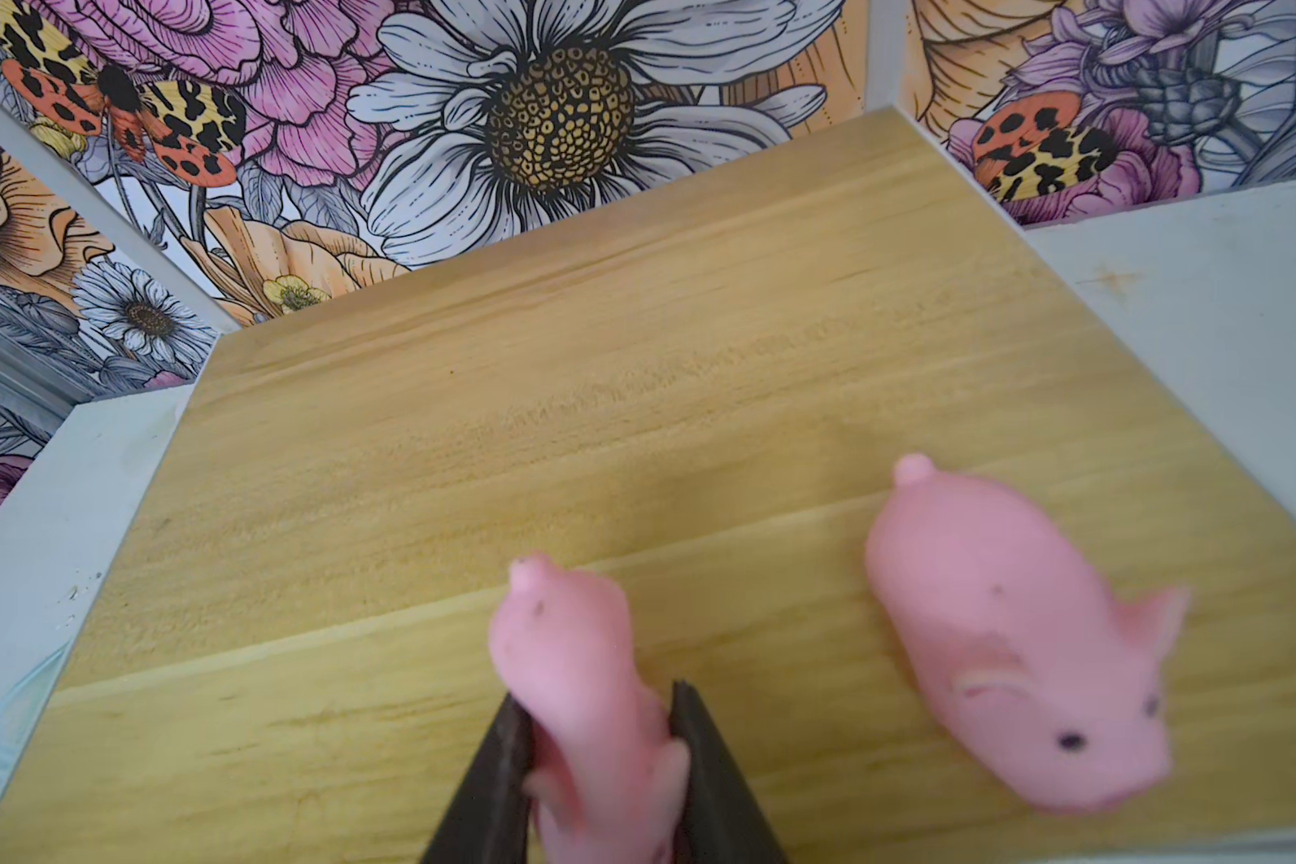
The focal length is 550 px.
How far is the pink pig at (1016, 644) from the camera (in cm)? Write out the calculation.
Physical size: about 3.2 cm
Opposite edges: (961, 741), (1073, 547)
Size in pixels = sqrt((1073 - 961)^2 + (741 - 547)^2) = 224 px
Depth = focal length * physical size / size in pixels = 550 * 3.2 / 224 = 7.9 cm
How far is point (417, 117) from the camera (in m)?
0.355
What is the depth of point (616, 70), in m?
0.325
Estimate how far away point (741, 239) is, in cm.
18.0
